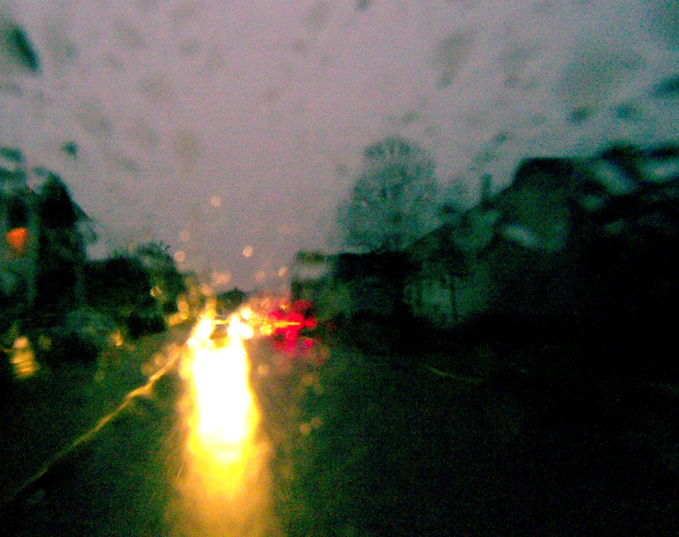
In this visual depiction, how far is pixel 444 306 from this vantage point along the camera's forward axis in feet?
120

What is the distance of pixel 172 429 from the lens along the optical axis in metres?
6.88

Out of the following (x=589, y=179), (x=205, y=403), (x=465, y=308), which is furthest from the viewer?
(x=465, y=308)

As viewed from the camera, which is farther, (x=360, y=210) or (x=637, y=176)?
(x=637, y=176)

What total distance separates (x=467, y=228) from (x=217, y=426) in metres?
29.1

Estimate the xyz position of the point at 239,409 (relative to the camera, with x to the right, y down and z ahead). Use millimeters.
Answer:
(-1747, 2469, 8343)

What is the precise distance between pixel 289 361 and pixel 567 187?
16199mm

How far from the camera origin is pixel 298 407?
8.52m

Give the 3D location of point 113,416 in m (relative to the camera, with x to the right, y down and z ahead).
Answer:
(-3.71, 2.43, 7.46)

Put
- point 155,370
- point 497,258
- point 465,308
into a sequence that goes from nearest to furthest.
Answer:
point 155,370 < point 497,258 < point 465,308

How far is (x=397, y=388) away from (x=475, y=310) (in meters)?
23.6

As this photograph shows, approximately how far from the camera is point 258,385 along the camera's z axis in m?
11.2

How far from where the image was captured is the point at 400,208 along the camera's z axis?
26.4m

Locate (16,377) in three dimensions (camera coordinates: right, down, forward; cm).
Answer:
(-537, 179, 733)

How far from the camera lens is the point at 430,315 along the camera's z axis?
35871 mm

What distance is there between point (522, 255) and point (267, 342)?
13.7 meters

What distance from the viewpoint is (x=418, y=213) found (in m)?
25.5

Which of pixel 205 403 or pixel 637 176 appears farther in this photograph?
pixel 637 176

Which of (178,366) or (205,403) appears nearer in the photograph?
(205,403)

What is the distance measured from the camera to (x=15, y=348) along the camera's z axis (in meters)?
7.52

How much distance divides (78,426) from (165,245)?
2473 cm

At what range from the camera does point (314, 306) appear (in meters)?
70.3

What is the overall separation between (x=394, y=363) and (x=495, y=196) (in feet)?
65.0
